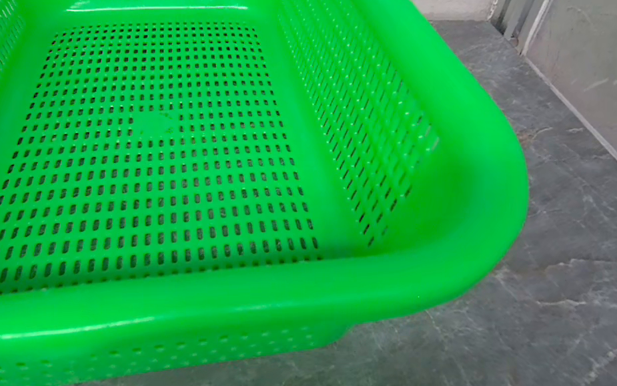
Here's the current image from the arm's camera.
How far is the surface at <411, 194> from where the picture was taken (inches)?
Approx. 7.3 inches

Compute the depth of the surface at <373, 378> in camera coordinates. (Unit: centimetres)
Approx. 19.7 centimetres

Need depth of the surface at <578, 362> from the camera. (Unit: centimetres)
Approx. 21.6 centimetres

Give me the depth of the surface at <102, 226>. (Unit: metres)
Approx. 0.219 metres

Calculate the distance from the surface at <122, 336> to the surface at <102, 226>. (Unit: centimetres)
Approx. 13.2 centimetres

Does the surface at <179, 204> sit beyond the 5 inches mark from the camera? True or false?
True

